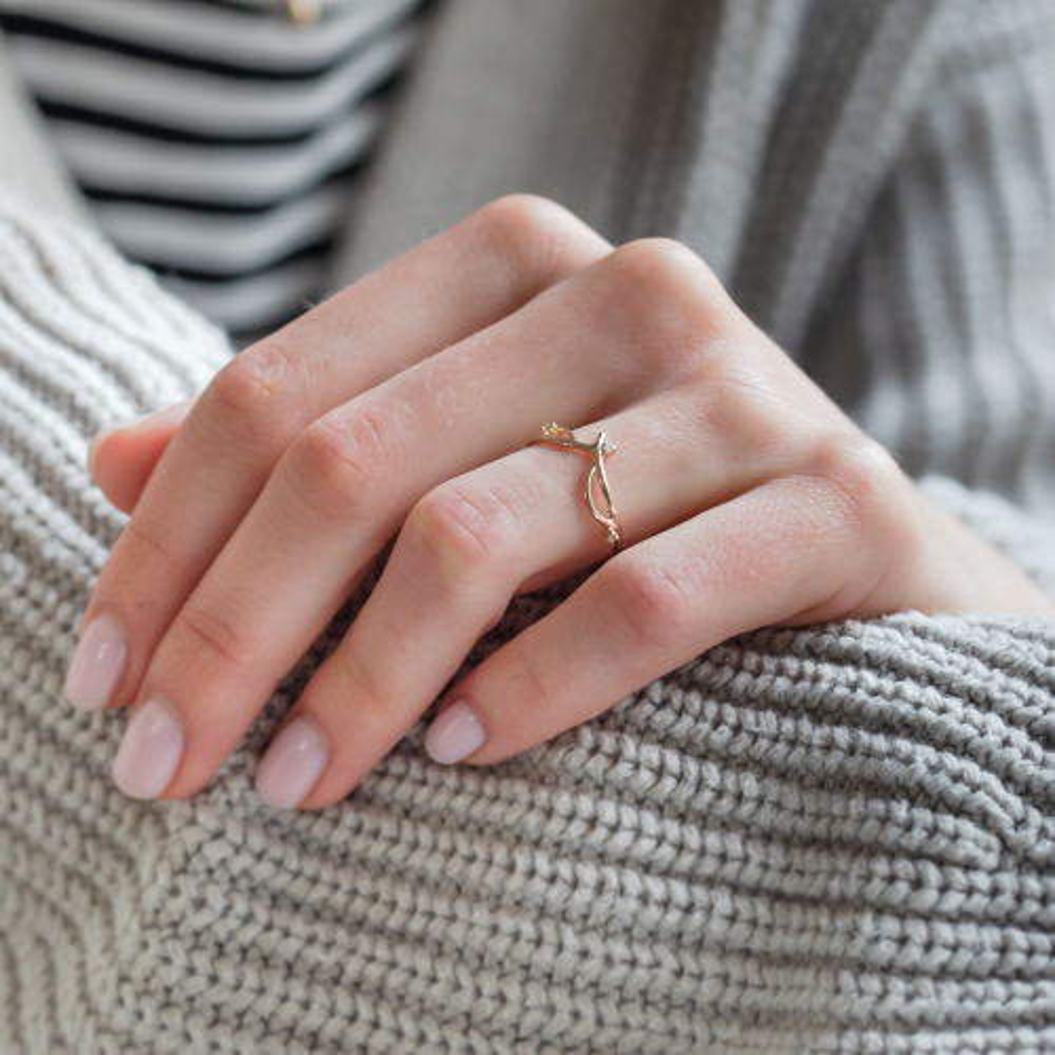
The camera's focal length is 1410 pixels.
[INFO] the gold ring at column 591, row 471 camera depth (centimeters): 17.7
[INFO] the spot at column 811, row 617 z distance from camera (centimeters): 18.4
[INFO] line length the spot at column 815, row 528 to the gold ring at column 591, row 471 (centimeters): 2.9
